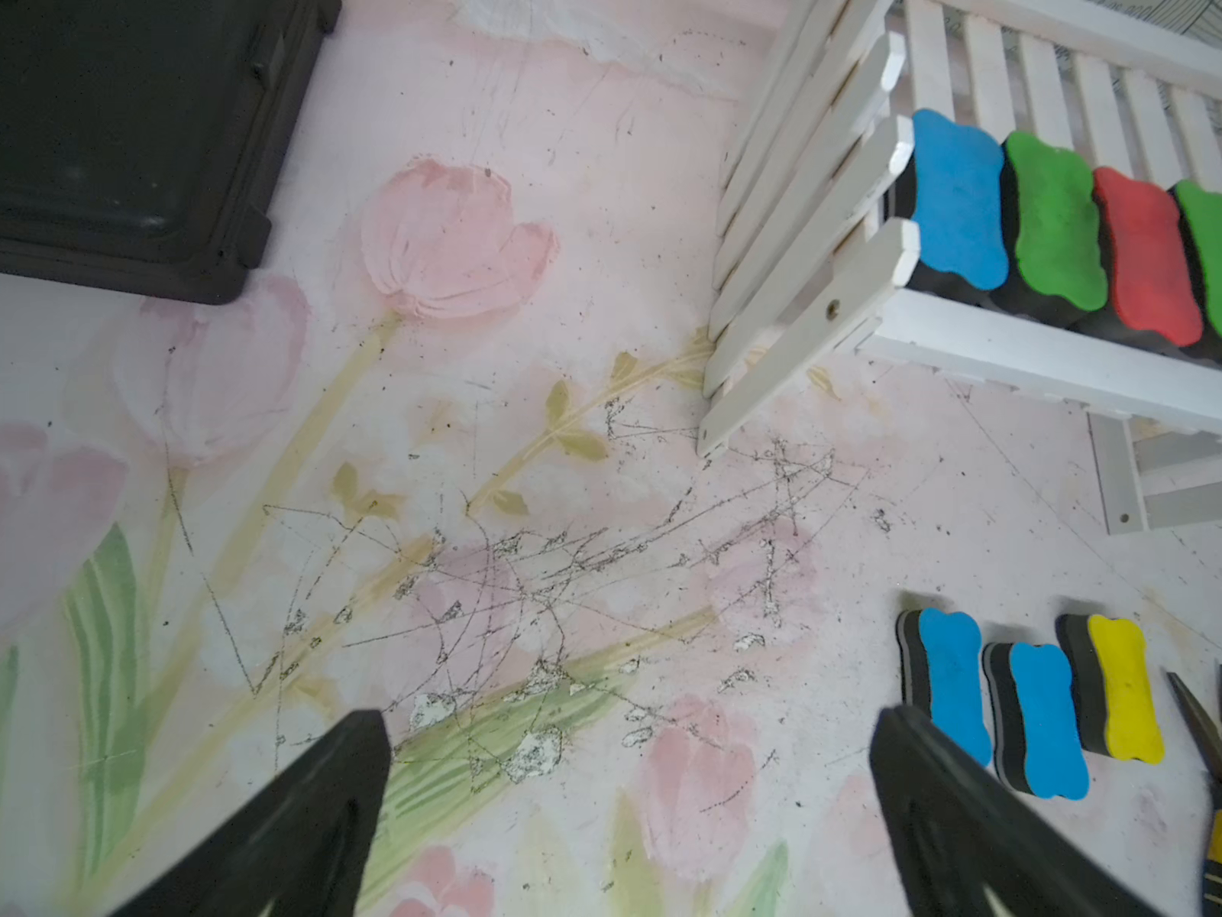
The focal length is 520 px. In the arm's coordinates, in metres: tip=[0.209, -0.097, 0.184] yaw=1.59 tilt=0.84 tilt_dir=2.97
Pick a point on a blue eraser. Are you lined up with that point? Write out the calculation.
Blue eraser: pixel (938, 638)
Going straight down, the gripper lands at: (561, 684)
Error right in the picture: about 0.198 m
Error up in the picture: about 0.018 m
Picture right, in the arm's axes = (cos(yaw), sin(yaw)) = (cos(1.59), sin(1.59)) = (-0.019, 1.000)
Picture up, in the arm's axes = (-sin(yaw), cos(yaw)) = (-1.000, -0.019)
Move = error right * picture right + error up * picture up = 0.198 * (-0.019, 1.000) + 0.018 * (-1.000, -0.019) = (-0.022, 0.198) m
Goal = tip + move = (0.209, -0.097) + (-0.022, 0.198) = (0.187, 0.101) m
Length of the move = sqrt((-0.022)^2 + 0.198^2) = 0.199 m
Lined up (within 0.02 m)? 0.199 >= 0.02, so no
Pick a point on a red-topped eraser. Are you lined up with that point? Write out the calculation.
Red-topped eraser: pixel (1152, 297)
Going straight down, the gripper lands at: (561, 684)
Error right in the picture: about 0.192 m
Error up in the picture: about 0.122 m
Picture right, in the arm's axes = (cos(yaw), sin(yaw)) = (cos(1.59), sin(1.59)) = (-0.019, 1.000)
Picture up, in the arm's axes = (-sin(yaw), cos(yaw)) = (-1.000, -0.019)
Move = error right * picture right + error up * picture up = 0.192 * (-0.019, 1.000) + 0.122 * (-1.000, -0.019) = (-0.126, 0.190) m
Goal = tip + move = (0.209, -0.097) + (-0.126, 0.190) = (0.083, 0.093) m
Length of the move = sqrt((-0.126)^2 + 0.190^2) = 0.228 m
Lined up (within 0.02 m)? 0.228 >= 0.02, so no
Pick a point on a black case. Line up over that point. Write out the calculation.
Black case: pixel (102, 119)
Going straight down, the gripper lands at: (561, 684)
Error right in the picture: about -0.209 m
Error up in the picture: about 0.214 m
Picture right, in the arm's axes = (cos(yaw), sin(yaw)) = (cos(1.59), sin(1.59)) = (-0.019, 1.000)
Picture up, in the arm's axes = (-sin(yaw), cos(yaw)) = (-1.000, -0.019)
Move = error right * picture right + error up * picture up = -0.209 * (-0.019, 1.000) + 0.214 * (-1.000, -0.019) = (-0.210, -0.213) m
Goal = tip + move = (0.209, -0.097) + (-0.210, -0.213) = (-0.001, -0.310) m
Length of the move = sqrt((-0.210)^2 + (-0.213)^2) = 0.299 m
Lined up to begin with (within 0.02 m)? 0.299 >= 0.02, so no
